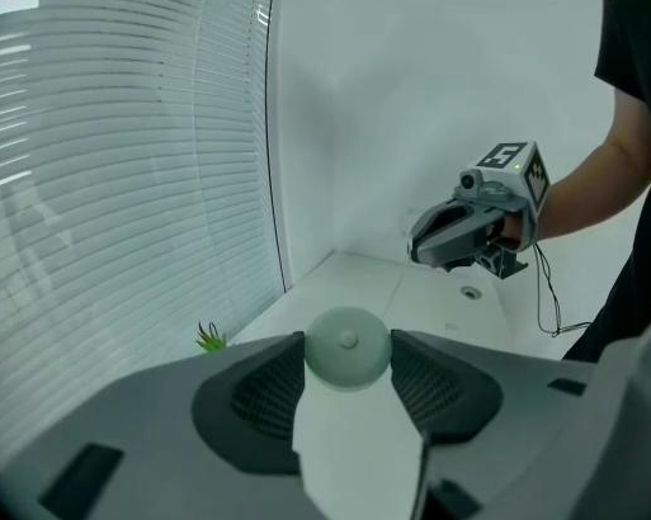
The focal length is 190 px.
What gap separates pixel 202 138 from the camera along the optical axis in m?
0.28

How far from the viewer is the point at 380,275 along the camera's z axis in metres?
0.61

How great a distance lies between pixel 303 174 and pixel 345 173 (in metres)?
0.18

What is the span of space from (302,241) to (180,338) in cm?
40.3

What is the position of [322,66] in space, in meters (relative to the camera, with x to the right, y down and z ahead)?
(-0.024, -0.607, 0.430)

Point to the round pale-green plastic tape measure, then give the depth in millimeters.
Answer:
(349, 348), 103 millimeters

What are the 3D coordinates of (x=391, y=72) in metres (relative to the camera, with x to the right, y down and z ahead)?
(0.190, -0.565, 0.398)

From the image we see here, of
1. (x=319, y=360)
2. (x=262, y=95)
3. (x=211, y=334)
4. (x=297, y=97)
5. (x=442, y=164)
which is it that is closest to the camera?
(x=319, y=360)

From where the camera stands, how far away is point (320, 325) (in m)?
0.11

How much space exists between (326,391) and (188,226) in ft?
1.27

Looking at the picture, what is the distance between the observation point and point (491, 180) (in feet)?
0.52

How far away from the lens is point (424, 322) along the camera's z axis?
0.42m

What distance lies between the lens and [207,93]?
9.90 inches

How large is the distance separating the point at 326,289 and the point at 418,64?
2.426ft

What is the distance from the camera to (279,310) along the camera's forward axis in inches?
19.79

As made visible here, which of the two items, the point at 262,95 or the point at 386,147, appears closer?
the point at 262,95

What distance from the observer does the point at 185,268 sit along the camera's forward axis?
0.33 meters

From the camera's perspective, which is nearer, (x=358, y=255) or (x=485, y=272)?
(x=485, y=272)
